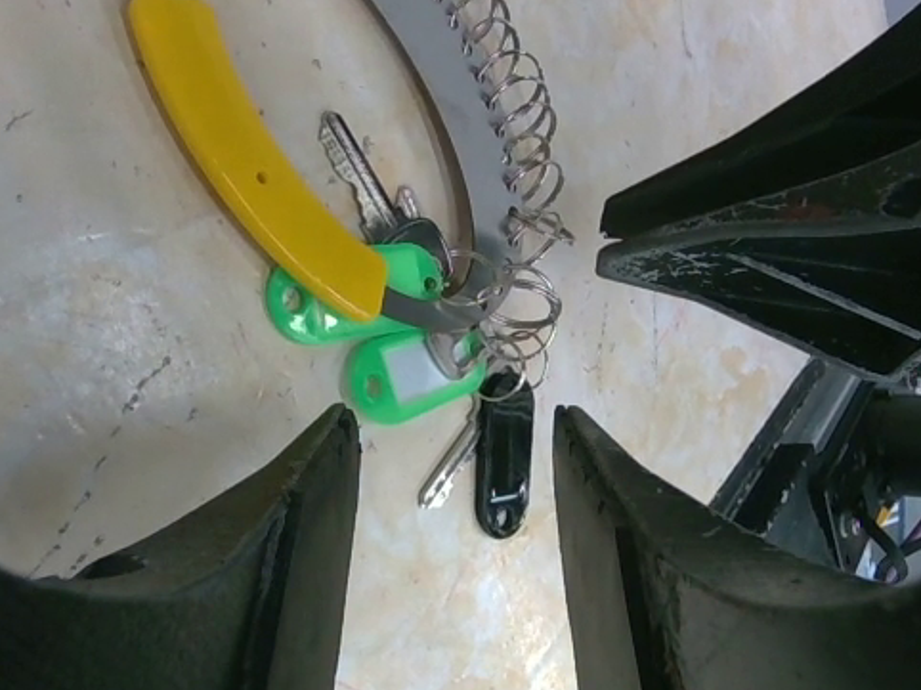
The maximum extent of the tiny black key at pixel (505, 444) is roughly 4.8 cm.
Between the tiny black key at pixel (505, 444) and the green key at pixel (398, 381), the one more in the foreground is the green key.
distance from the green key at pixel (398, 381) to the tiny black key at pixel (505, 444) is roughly 4.6 cm
